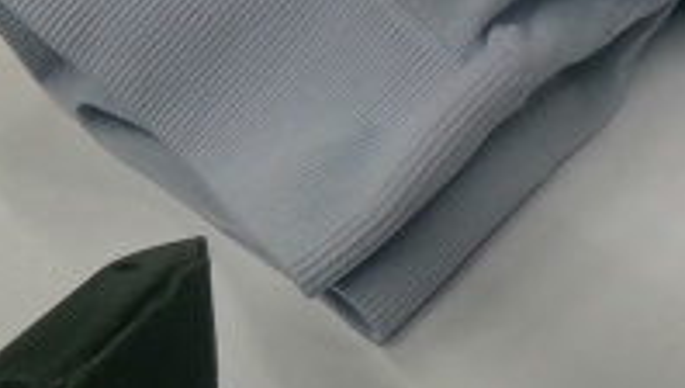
Compare the depth of the point at (x=171, y=310) and the folded hem seen at (x=378, y=84); which is closer to the camera?

The point at (x=171, y=310).

camera to the point at (x=492, y=116) distance pls
[millimeters]

About 141 millimetres.

What's the depth of the point at (x=216, y=71) in this frame, in millimeters?

About 161 millimetres.

How far does the folded hem seen at (x=378, y=84) sit from the point at (x=261, y=181), in millimeters?

About 30 millimetres.

how much deeper in the frame is the point at (x=261, y=181) than the point at (x=188, y=258)
[millimeters]

About 62 millimetres.

Please report the distance between the lens and the point at (x=520, y=116). [millimeters]

About 162 millimetres.

Tell me the distance from the viewpoint to the point at (x=555, y=188). [millimeters]

About 160 millimetres.

